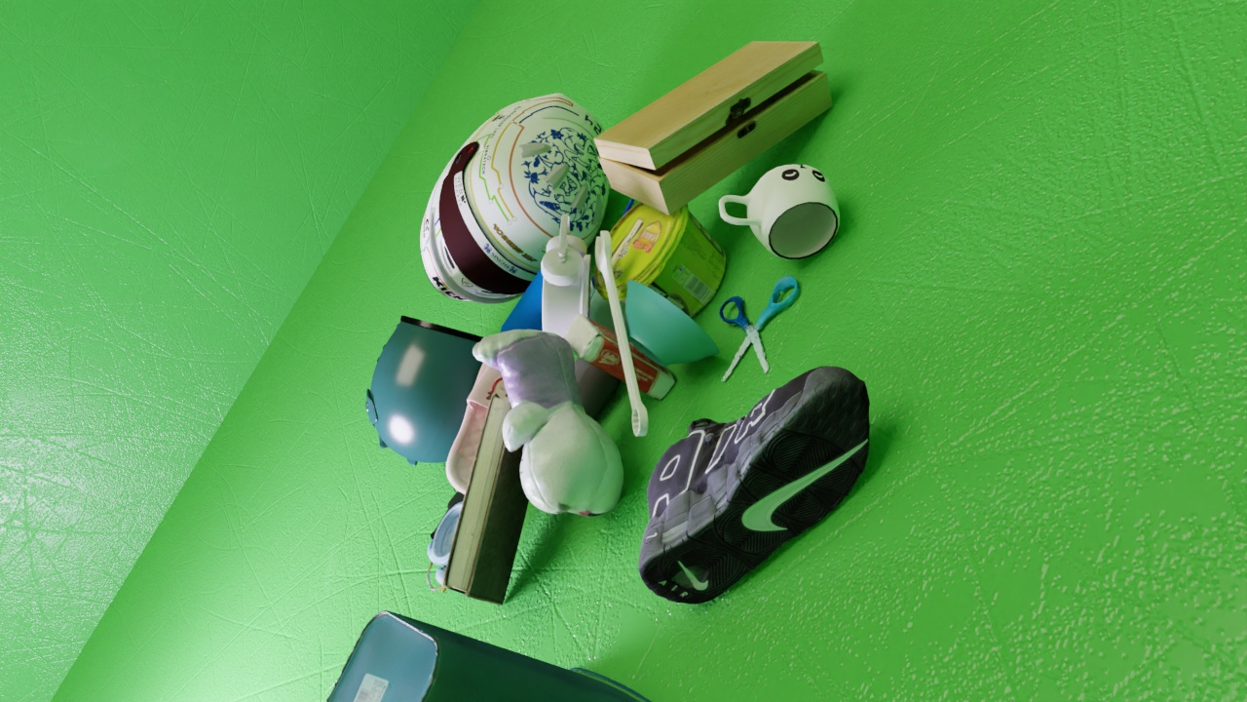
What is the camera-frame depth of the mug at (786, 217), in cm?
90.0
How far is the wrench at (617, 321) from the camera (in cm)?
93.1
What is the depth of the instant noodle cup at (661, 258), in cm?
103.9
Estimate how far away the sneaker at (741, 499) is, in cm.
76.8
